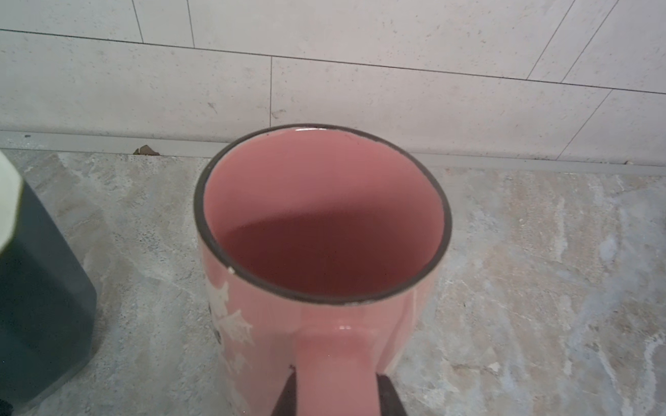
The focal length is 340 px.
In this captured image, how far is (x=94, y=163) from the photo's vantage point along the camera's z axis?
0.27 m

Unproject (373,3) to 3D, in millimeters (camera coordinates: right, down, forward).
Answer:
(31, -146, 254)

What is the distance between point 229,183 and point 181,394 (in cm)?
13.2

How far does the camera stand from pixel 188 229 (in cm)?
25.3

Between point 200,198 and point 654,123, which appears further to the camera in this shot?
point 654,123

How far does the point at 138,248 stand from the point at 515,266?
0.944 ft

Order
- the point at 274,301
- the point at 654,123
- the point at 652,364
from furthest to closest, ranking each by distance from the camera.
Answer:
the point at 654,123, the point at 652,364, the point at 274,301

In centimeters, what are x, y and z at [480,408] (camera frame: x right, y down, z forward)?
(9.1, 11.5, 21.5)

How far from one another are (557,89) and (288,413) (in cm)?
37.4

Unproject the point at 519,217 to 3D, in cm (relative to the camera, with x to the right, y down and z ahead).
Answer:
(17.0, 0.8, 31.3)

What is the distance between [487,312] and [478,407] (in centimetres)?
6.2

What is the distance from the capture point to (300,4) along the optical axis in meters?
0.25

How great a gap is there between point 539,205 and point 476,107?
0.11 meters

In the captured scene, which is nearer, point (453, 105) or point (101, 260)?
point (101, 260)

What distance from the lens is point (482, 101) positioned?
1.092 feet

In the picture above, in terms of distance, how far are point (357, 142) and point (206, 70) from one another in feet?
0.64

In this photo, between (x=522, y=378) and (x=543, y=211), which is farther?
(x=543, y=211)

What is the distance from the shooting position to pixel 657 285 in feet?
0.96

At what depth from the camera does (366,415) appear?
0.251ft

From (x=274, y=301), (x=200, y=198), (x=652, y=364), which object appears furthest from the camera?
(x=652, y=364)

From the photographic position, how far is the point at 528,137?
14.75 inches

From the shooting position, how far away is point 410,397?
21.2 cm

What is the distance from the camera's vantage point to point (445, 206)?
0.392 ft
